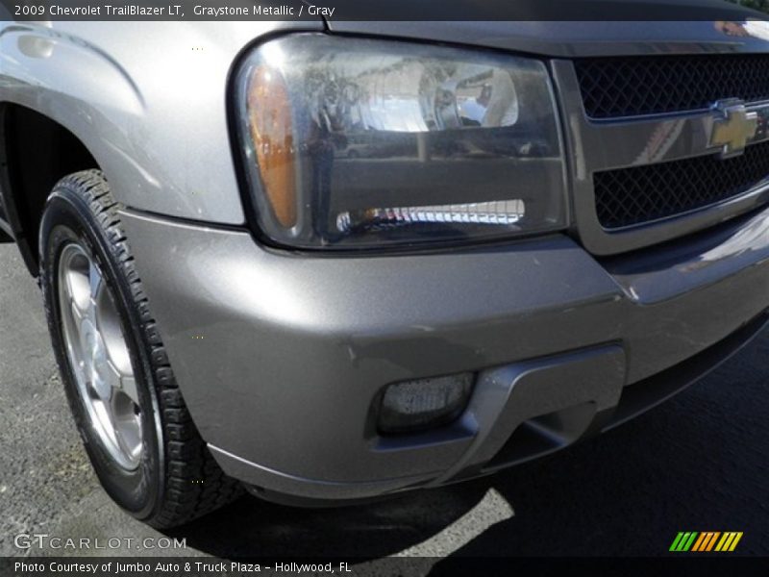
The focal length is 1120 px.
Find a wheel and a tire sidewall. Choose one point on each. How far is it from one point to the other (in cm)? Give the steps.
Wheel: at (118, 363), depth ≈ 206.0 cm
Tire sidewall: at (94, 238), depth ≈ 187.6 cm
Offset across the image ≈ 22.3 cm
Depth offset = 206.0 - 187.6 = 18.4 cm
Total distance = sqrt(offset across the image^2 + depth offset^2) = sqrt(22.3^2 + 18.4^2) = 28.9 cm
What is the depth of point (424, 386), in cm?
170.7
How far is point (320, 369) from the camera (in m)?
1.627
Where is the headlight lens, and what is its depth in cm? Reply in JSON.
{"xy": [398, 143], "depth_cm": 166.4}
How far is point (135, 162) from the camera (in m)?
1.713
